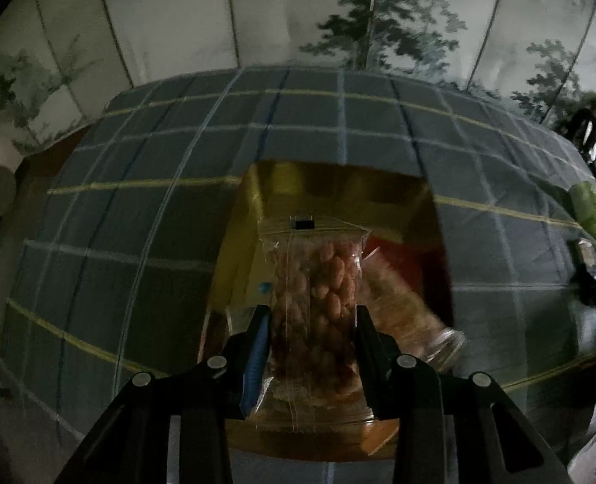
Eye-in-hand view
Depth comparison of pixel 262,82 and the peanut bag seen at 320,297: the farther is pixel 262,82.
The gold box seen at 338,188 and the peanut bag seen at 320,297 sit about 165 mm from each other.
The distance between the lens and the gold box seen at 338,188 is 254 mm.
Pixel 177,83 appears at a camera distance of 453 mm.
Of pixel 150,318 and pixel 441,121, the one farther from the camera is pixel 441,121.
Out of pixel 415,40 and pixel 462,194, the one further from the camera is pixel 415,40.
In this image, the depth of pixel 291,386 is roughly 97 mm.
